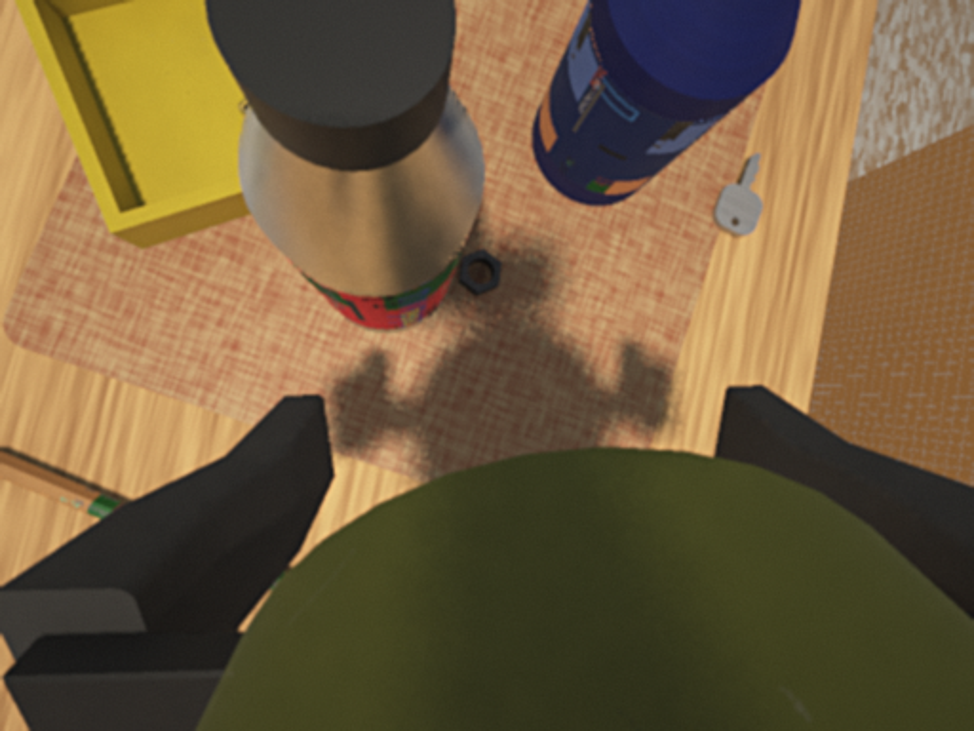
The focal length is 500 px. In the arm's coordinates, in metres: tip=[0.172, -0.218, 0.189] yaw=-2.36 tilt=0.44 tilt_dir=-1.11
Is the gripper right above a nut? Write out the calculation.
Nut: at (489, 263)
Where the gripper would land: (475, 412)
Error right in the image ≈ 0.007 m
Error up in the image ≈ 0.061 m
Image right, in the arm's axes = (cos(yaw), sin(yaw)) = (cos(-2.36), sin(-2.36)) = (-0.710, -0.704)
Image up, in the arm's axes = (-sin(yaw), cos(yaw)) = (0.704, -0.710)
Move = error right × image right + error up × image up = 0.007 × (-0.710, -0.704) + 0.061 × (0.704, -0.710) = (0.038, -0.048) m
Goal = tip + move = (0.172, -0.218) + (0.038, -0.048) = (0.210, -0.266) m
Distance to move = √(0.038² + (-0.048)²) = 0.061 m
Lined up (within 0.02 m)? 0.061 ≥ 0.02, so no
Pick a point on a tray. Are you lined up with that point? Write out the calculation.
Tray: at (145, 111)
Where the gripper would land: (475, 412)
Error right in the image ≈ -0.124 m
Error up in the image ≈ 0.119 m
Image right, in the arm's axes = (cos(yaw), sin(yaw)) = (cos(-2.36), sin(-2.36)) = (-0.710, -0.704)
Image up, in the arm's axes = (-sin(yaw), cos(yaw)) = (0.704, -0.710)
Move = error right × image right + error up × image up = -0.124 × (-0.710, -0.704) + 0.119 × (0.704, -0.710) = (0.172, 0.003) m
Goal = tip + move = (0.172, -0.218) + (0.172, 0.003) = (0.344, -0.215) m
Distance to move = √(0.172² + 0.003²) = 0.172 m
Lined up (within 0.02 m)? 0.172 ≥ 0.02, so no
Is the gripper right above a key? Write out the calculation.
Key: at (739, 202)
Where the gripper would land: (475, 412)
Error right in the image ≈ 0.123 m
Error up in the image ≈ 0.091 m
Image right, in the arm's axes = (cos(yaw), sin(yaw)) = (cos(-2.36), sin(-2.36)) = (-0.710, -0.704)
Image up, in the arm's axes = (-sin(yaw), cos(yaw)) = (0.704, -0.710)
Move = error right × image right + error up × image up = 0.123 × (-0.710, -0.704) + 0.091 × (0.704, -0.710) = (-0.023, -0.151) m
Goal = tip + move = (0.172, -0.218) + (-0.023, -0.151) = (0.149, -0.369) m
Distance to move = √((-0.023)² + (-0.151)²) = 0.153 m
Lined up (within 0.02 m)? 0.153 ≥ 0.02, so no
